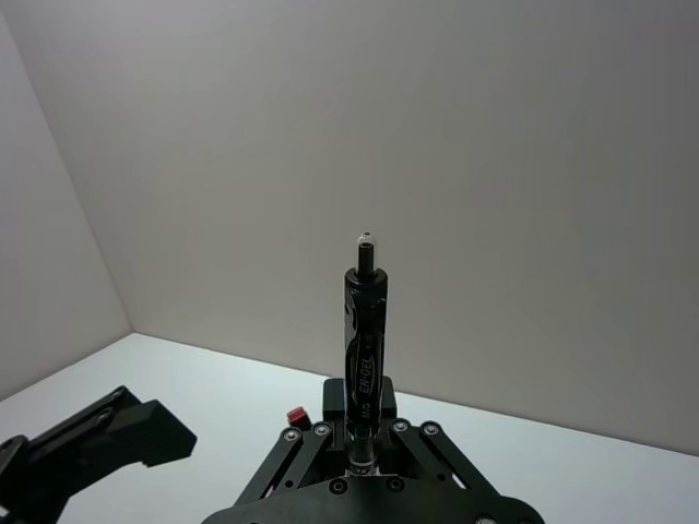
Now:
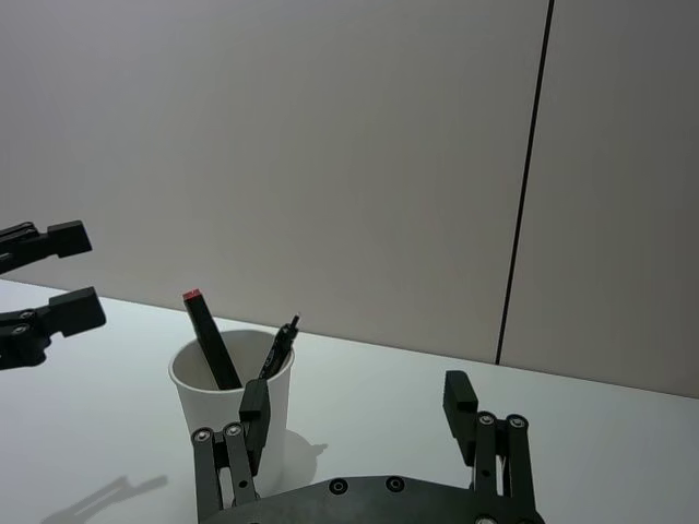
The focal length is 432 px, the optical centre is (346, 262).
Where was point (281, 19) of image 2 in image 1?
[373, 59]
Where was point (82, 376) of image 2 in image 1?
[225, 457]
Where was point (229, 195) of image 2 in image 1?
[348, 257]
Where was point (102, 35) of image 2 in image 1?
[212, 117]
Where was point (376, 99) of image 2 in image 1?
[501, 129]
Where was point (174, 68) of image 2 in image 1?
[276, 135]
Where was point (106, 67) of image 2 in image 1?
[220, 146]
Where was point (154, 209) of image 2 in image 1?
[280, 275]
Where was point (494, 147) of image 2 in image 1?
[690, 164]
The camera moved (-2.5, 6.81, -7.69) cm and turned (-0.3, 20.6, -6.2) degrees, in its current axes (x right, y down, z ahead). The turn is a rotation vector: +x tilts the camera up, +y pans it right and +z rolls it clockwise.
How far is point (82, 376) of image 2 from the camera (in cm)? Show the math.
In image 1: (225, 457)
Lens distortion: small
Corrected for the turn = (225, 457) rotated by (0.3, -20.6, 6.2) degrees = (3, 467)
Disparity in y = 467 − 376 = 91 px
Pixels from centre = 467 − 262 = 205 px
Depth = (focal length × move down − pixels from centre × move ahead) / disparity = (432 × 6.81 − 205 × (-7.69)) / 91 = (2941.92 − (-1576.45)) / 91 = 4518.37 / 91 = 49.7 cm
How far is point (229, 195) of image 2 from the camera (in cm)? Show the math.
In image 1: (348, 257)
Lens distortion: small
Corrected for the turn = (348, 257) rotated by (0.3, -20.6, 6.2) degrees = (187, 246)
Disparity in y = 246 − 195 = 51 px
Pixels from centre = 246 − 262 = -16 px
Depth = (focal length × move down − pixels from centre × move ahead) / disparity = (432 × 6.81 − (-16) × (-7.69)) / 51 = (2941.92 − 123.04) / 51 = 2818.88 / 51 = 55.3 cm
